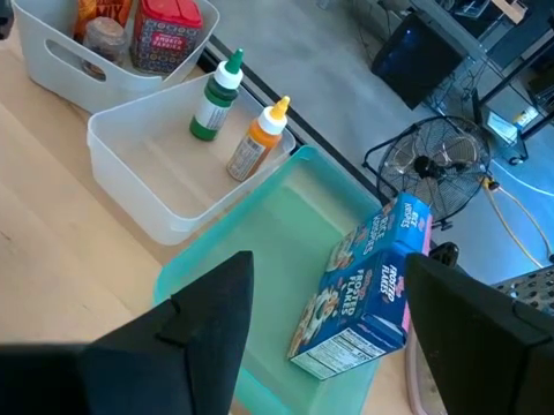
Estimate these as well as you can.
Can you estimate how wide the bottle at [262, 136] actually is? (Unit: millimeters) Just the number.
30
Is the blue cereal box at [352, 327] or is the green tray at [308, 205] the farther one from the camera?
green tray
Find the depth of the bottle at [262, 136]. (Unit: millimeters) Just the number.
393
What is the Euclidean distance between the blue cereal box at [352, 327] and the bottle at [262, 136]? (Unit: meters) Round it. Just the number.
0.21
